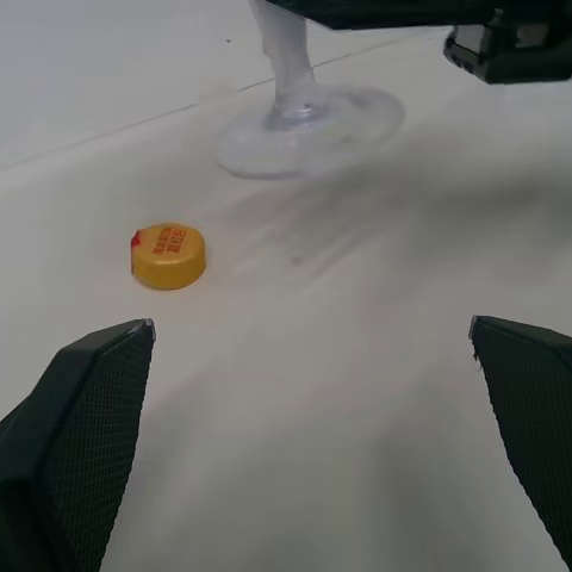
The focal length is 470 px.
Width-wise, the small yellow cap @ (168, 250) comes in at 3 centimeters.
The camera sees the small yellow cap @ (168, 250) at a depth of 19 centimeters.
